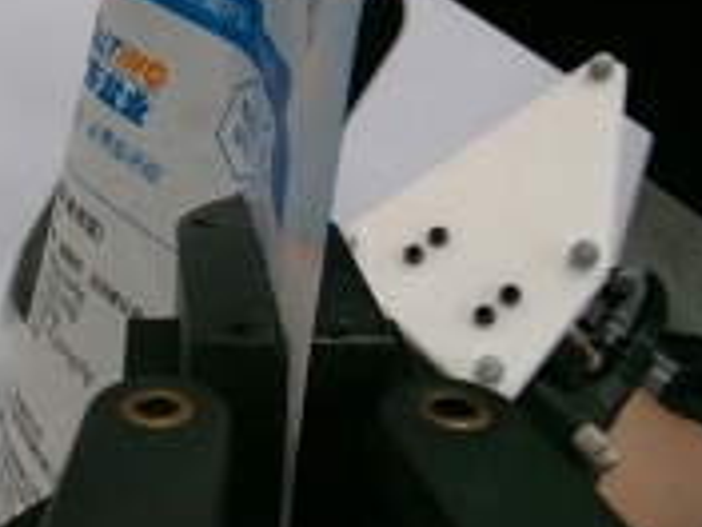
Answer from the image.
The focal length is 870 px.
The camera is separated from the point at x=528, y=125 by 210 millimeters.
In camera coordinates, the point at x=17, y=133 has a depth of 359 millimeters.
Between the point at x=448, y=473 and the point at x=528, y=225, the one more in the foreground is the point at x=448, y=473.
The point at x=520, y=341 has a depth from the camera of 180 millimeters.
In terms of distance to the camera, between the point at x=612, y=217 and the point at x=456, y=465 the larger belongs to the point at x=612, y=217.
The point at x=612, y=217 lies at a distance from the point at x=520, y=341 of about 36 millimeters.
